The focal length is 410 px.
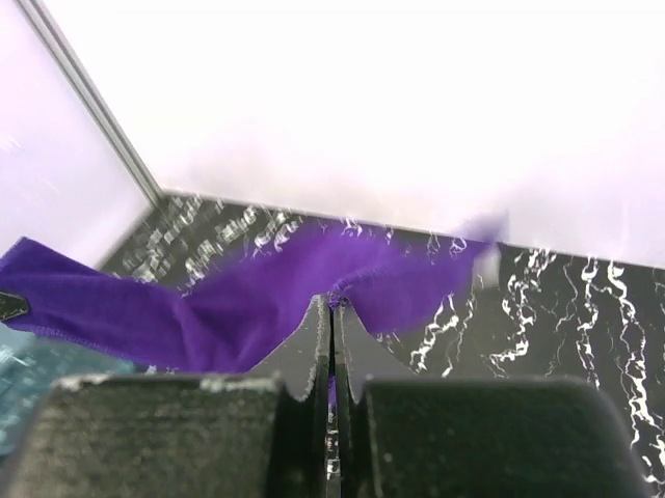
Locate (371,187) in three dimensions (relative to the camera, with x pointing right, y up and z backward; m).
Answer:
(0.065, 0.124, -0.761)

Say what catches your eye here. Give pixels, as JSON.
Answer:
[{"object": "cloth", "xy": [249, 301]}]

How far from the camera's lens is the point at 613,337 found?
1.958 feet

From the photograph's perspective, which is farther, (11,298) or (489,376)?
(489,376)

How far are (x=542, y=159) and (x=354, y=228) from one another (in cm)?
36.7

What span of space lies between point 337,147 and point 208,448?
714 millimetres

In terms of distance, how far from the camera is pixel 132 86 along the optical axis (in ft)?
2.565

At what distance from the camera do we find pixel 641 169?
551 mm

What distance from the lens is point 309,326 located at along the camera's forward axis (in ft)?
0.371

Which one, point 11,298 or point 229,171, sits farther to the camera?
point 229,171

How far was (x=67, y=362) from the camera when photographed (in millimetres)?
725

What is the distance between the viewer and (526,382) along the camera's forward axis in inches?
1.34

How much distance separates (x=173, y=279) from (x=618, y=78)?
793 mm

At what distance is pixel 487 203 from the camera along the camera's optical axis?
69.0cm

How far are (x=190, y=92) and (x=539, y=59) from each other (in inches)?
22.58

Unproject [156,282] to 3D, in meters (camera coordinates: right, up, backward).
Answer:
(-0.365, -0.059, -0.820)

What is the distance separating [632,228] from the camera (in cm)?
62.5

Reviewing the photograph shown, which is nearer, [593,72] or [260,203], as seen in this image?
[593,72]
